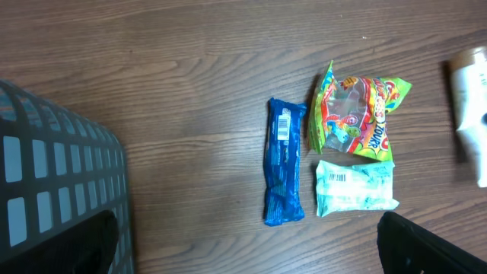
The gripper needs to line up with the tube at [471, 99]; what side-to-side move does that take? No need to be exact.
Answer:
34 cm right
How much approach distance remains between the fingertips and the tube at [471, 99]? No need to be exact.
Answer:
29 cm
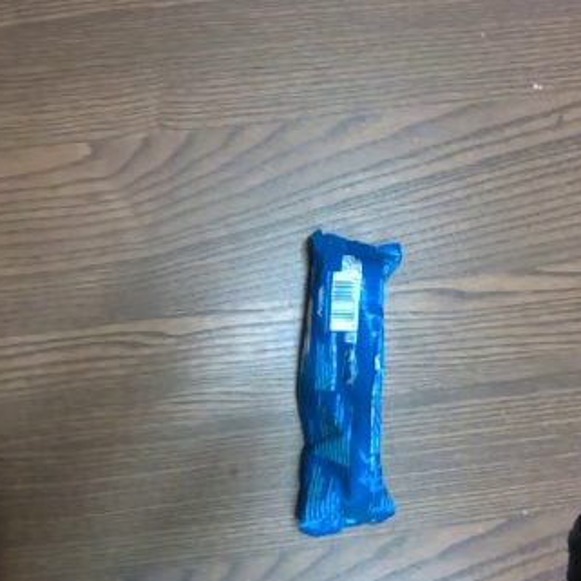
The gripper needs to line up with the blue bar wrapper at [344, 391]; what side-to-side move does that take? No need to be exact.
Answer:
6 cm right
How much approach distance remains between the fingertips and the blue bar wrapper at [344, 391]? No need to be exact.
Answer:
24 cm
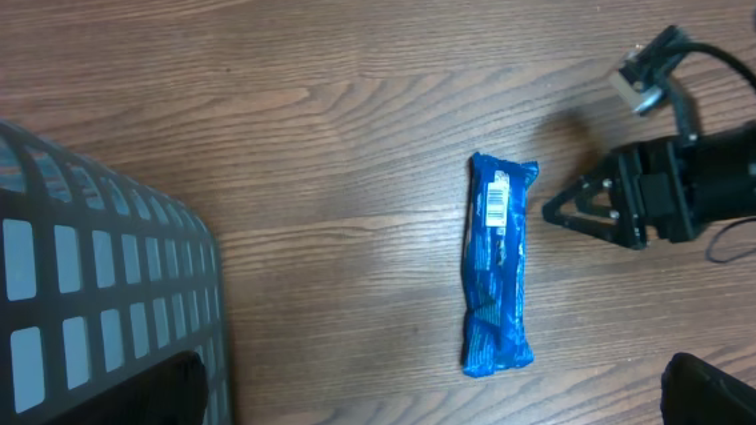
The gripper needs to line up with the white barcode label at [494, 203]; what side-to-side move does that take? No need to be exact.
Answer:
6 cm right
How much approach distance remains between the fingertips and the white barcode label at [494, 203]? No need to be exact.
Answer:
27 cm
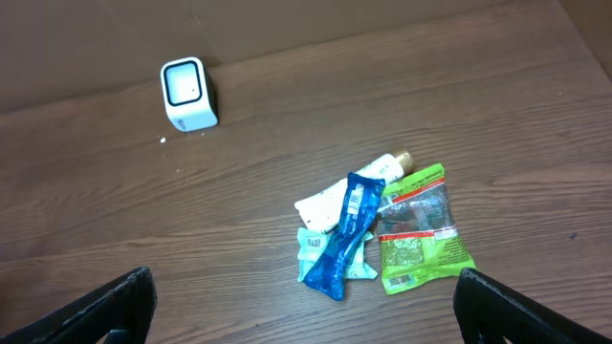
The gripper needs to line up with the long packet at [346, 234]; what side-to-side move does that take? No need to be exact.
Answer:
6 cm right
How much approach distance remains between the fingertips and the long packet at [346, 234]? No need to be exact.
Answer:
32 cm
